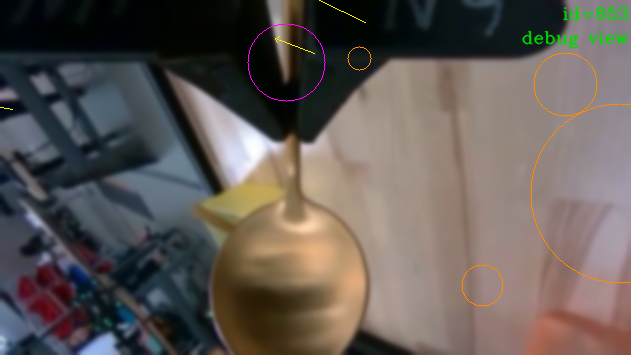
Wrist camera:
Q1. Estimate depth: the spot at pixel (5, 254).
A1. 4.30 m

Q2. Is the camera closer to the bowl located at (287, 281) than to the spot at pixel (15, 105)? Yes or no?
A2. Yes

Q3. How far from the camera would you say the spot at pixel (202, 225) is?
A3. 2.99 m

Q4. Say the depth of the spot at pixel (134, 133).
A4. 2.73 m

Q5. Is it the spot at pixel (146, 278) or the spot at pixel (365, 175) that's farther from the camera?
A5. The spot at pixel (146, 278)

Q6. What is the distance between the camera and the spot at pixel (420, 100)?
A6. 0.23 m

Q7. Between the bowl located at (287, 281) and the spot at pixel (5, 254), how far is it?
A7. 6.01 m

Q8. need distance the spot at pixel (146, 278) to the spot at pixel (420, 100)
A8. 3.52 m

